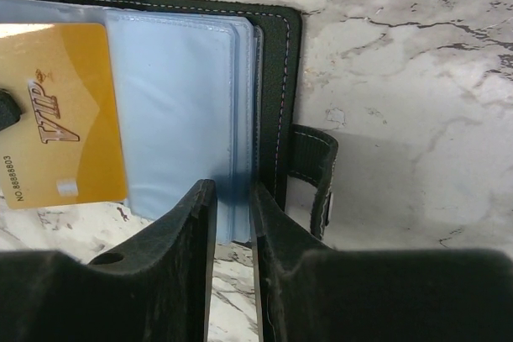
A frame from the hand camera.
Do we move right or left to line up with the stacked pocket leaves seen at 180,107?
Going by the photo, left.
How deep is the gold credit card seen at 54,123 relative to the fingertips, in the gripper's pointing direction? Roughly is fine.
23 mm forward.
Relative to my gripper, is the gold credit card seen at 54,123 on the left or the right?
Left, that's it.
how far till the fingertips are even with the stacked pocket leaves seen at 180,107
Roughly is fine.
18 mm ahead.
